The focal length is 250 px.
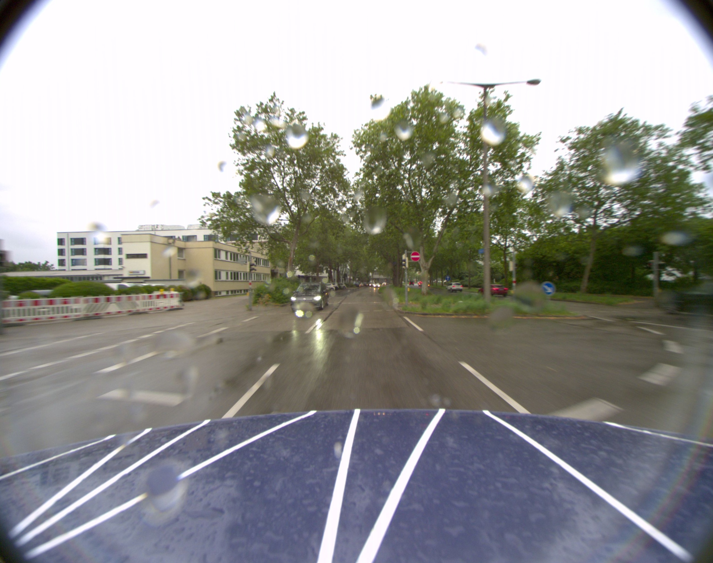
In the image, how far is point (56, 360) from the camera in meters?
5.99

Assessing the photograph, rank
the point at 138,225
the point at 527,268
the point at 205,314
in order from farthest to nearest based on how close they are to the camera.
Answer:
1. the point at 138,225
2. the point at 527,268
3. the point at 205,314

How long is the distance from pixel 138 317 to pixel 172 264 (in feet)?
65.8

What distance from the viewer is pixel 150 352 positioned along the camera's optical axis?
643 cm

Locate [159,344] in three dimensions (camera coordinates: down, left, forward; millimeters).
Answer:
(1777, 5882, 7437)

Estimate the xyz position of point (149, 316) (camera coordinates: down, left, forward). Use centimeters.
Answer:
(172, 1124, 1348)

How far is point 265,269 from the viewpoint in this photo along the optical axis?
47980 mm

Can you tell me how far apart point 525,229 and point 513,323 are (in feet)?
84.4

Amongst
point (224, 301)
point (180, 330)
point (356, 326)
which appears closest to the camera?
point (356, 326)

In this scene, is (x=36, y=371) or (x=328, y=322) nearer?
(x=36, y=371)

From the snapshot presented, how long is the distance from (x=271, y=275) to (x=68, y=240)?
72.3 m

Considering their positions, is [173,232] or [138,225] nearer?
[173,232]

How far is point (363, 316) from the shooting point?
11661mm

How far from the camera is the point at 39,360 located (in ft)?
19.7

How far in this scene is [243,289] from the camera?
3964 cm

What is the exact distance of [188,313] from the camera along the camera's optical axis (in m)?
14.4

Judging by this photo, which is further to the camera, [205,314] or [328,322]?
[205,314]

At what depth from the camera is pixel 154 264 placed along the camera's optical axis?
27341mm

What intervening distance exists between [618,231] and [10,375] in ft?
111

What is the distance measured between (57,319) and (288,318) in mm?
9962

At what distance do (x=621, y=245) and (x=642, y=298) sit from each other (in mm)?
5250

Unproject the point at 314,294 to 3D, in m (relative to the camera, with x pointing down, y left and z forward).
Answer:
(0.57, 2.50, 14.29)

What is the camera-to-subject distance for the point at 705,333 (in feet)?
25.9
